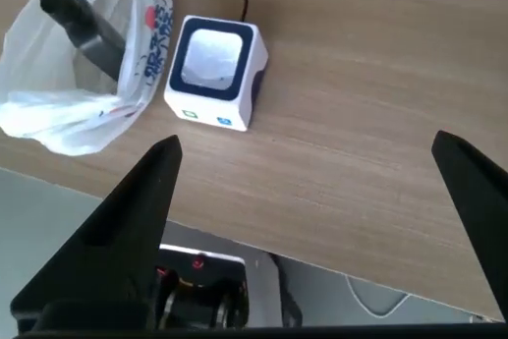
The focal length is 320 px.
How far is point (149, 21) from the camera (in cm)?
38.6
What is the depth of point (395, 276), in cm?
34.9
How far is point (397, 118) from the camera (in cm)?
39.8
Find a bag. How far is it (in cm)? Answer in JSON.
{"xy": [54, 101], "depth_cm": 34.7}
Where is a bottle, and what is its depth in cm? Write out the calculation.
Position in the image: (95, 37)
Opposite edges: (71, 41), (98, 14)
Span in the image = √((98 − 71)² + (41 − 14)²) = 38 px
True span ≈ 4.3 cm
Distance from the camera = focal length × true span / span in the image = 320 × 4.3 / 38 = 36.2 cm
